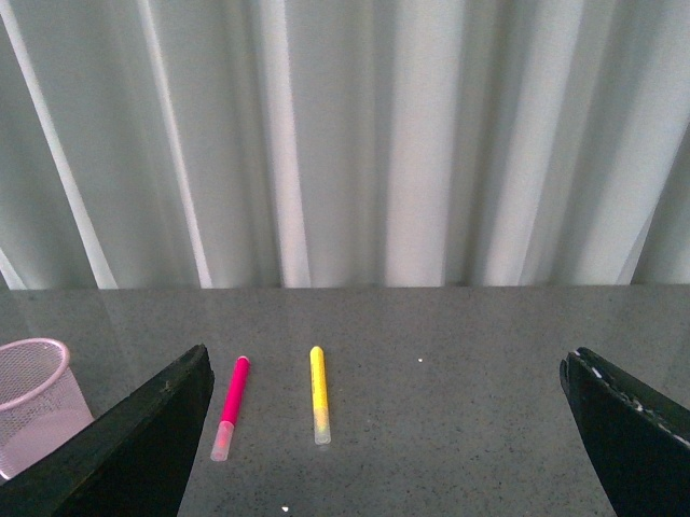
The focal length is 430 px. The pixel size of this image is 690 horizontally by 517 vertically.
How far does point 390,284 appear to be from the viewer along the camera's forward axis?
68.9 centimetres

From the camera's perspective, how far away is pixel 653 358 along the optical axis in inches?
20.40

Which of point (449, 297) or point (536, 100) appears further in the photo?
point (449, 297)

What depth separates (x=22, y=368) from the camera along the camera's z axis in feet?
1.277

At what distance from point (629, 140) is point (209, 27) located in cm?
55.3

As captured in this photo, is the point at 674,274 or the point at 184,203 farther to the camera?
the point at 674,274

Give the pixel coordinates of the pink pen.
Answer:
(232,405)

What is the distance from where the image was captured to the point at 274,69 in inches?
19.99

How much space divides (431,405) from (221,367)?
25.0cm

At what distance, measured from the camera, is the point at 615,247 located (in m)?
0.641

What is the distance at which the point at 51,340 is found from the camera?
0.386 m

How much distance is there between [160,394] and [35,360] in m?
0.404

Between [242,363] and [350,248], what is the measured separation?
0.825ft

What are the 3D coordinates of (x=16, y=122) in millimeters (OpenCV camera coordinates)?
(-447, -193, 578)

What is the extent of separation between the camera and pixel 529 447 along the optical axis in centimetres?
40.8

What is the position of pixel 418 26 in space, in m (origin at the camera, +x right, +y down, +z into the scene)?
(0.084, -0.272, 0.488)

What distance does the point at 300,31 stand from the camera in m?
0.485

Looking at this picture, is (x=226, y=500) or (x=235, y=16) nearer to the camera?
(x=226, y=500)
